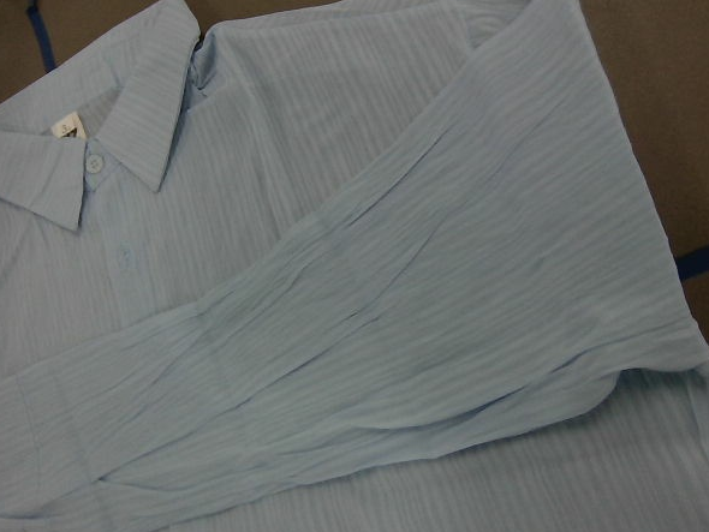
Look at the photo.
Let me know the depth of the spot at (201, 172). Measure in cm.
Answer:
around 33.8 centimeters
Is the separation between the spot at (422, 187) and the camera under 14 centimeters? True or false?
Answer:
false
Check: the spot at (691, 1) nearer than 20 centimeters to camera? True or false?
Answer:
false
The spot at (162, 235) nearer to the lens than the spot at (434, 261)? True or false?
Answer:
false
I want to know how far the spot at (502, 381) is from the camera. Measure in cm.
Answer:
around 25.6 centimeters
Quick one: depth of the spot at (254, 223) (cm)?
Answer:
around 32.0 centimeters
